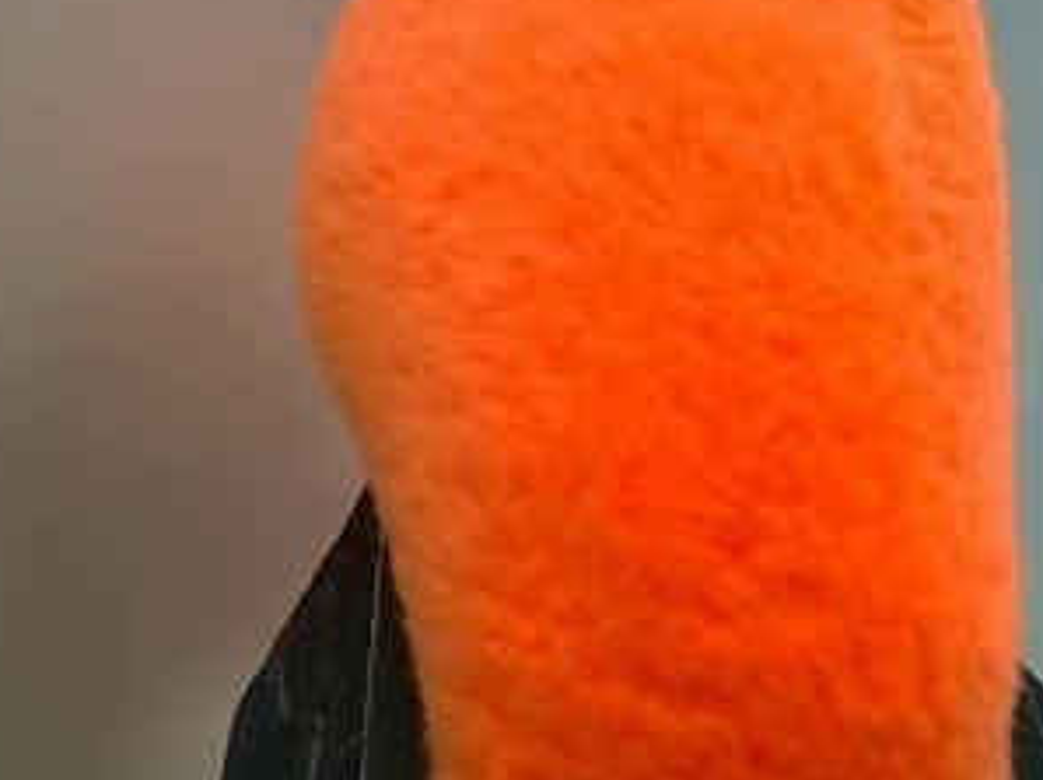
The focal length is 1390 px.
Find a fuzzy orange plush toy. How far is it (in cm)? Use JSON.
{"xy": [659, 292], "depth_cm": 6.1}
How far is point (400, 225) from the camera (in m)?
0.067
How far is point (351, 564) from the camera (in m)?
0.090
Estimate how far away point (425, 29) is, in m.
0.070
